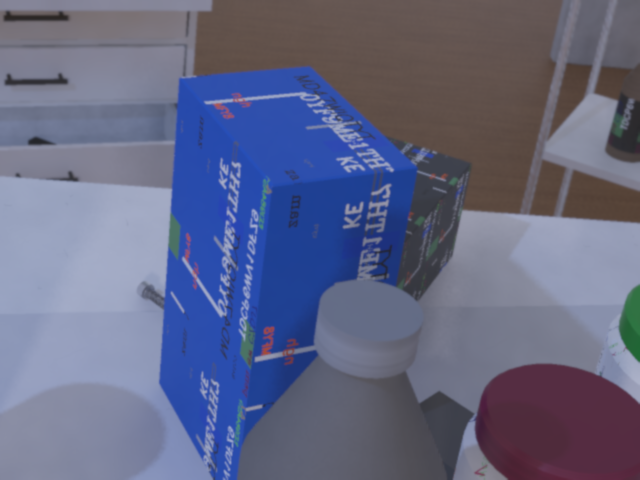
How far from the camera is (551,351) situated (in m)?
0.678

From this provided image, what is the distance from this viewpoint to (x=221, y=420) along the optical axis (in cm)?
53.4

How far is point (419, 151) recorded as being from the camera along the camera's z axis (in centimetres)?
72.1

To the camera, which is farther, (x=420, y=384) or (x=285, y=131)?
(x=420, y=384)

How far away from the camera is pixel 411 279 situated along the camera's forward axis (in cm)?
66.9

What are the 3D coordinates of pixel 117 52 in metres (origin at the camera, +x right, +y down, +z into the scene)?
(-0.383, -0.355, 2.252)

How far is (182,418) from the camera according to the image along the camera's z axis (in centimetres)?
58.3

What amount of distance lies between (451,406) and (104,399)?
0.172m

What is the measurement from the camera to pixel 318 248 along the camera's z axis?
475 millimetres

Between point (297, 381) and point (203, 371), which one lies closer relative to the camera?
point (297, 381)

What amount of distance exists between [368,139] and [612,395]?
142 millimetres

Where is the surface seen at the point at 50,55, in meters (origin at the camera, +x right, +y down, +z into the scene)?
(-0.501, -0.343, 2.215)

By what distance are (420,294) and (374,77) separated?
2.561 meters

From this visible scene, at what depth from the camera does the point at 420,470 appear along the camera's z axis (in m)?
0.352

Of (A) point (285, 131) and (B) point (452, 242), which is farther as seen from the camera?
(B) point (452, 242)

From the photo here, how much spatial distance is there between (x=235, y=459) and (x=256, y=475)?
6.77 inches

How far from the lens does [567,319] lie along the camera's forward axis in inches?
27.87
